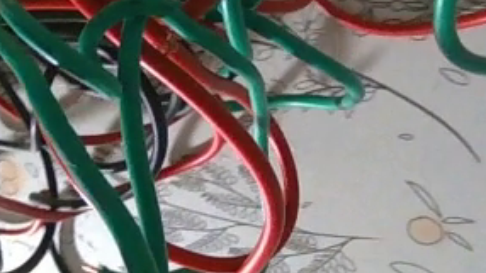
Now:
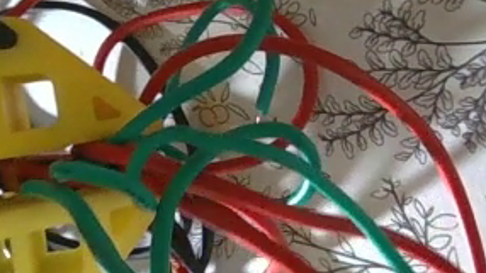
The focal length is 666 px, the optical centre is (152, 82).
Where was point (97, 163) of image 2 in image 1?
moved
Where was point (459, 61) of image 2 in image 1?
out of view
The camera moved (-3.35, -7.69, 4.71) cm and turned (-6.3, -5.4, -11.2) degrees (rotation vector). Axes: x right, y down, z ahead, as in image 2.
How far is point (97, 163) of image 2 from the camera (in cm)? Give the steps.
Match in image 1: it moved, so can't triangulate
Depth by eye: about 12.3 cm
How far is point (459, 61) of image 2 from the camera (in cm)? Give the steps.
Match in image 1: out of view, so can't triangulate
Depth by eye: about 13.3 cm
